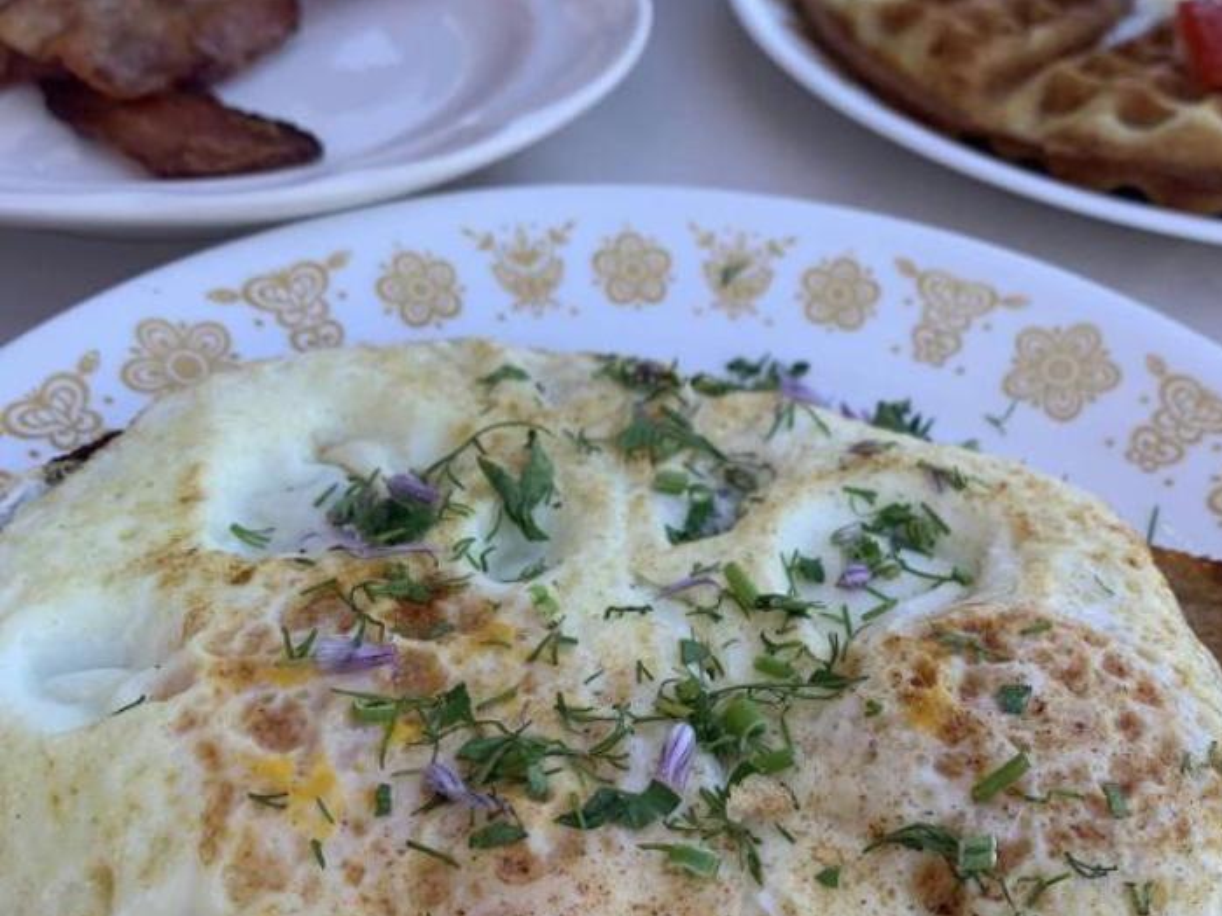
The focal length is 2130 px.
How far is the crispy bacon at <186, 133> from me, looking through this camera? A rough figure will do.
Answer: 40 cm
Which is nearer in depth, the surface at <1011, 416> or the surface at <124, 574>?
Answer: The surface at <124, 574>
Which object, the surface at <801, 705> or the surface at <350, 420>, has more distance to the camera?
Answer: The surface at <350, 420>
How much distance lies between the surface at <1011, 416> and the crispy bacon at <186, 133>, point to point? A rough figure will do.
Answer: 16 cm
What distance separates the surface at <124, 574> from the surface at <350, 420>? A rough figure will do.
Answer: 5 cm
